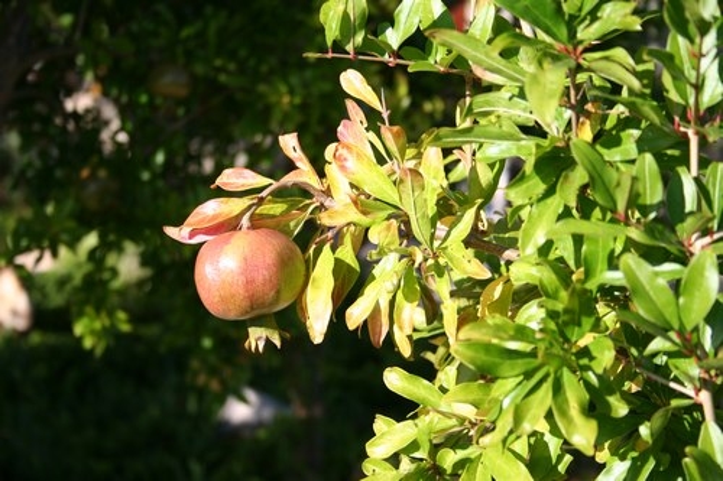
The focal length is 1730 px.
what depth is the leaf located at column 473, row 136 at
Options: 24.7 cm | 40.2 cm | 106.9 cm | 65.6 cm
106.9 cm
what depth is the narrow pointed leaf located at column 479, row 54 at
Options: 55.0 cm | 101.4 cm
101.4 cm
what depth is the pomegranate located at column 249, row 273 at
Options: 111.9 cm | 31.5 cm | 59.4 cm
111.9 cm
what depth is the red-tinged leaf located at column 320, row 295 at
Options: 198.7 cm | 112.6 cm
112.6 cm
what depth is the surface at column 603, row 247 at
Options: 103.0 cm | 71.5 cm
103.0 cm
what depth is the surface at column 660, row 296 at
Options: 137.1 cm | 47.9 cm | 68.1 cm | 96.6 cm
96.6 cm
